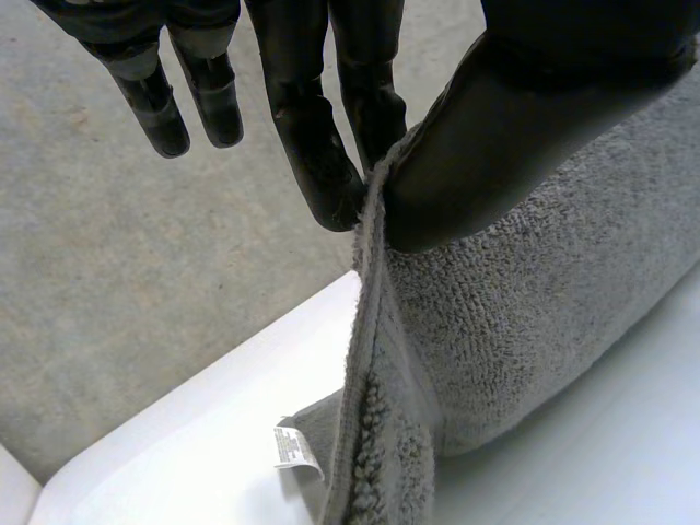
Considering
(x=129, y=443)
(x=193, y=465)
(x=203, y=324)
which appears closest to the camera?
(x=193, y=465)

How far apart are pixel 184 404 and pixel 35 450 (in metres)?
0.22

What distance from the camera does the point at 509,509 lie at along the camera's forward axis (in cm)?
26.1

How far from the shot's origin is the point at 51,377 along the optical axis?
0.61m

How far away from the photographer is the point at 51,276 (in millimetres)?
600

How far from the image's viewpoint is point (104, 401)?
0.64 meters

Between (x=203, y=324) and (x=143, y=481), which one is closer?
(x=143, y=481)

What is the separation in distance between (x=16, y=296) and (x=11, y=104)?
257 mm

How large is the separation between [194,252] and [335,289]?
23.9 cm

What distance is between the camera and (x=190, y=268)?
0.68 m

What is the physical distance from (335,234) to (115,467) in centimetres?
47.8

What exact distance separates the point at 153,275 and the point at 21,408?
253 mm

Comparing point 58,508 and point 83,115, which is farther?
point 83,115

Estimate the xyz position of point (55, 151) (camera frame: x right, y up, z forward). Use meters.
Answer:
(-0.409, 0.159, 0.588)

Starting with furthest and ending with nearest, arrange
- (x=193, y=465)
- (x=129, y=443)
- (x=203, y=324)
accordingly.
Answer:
1. (x=203, y=324)
2. (x=129, y=443)
3. (x=193, y=465)

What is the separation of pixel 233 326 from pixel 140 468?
256 mm

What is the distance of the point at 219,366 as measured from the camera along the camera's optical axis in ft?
2.22

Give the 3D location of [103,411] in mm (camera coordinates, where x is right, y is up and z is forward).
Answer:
(-374, -220, 643)

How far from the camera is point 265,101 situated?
27.72 inches

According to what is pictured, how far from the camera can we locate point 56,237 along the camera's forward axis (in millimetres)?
597

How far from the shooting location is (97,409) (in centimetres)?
63.9

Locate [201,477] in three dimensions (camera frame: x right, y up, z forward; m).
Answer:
(-0.154, -0.218, 0.439)

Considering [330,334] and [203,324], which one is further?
[203,324]
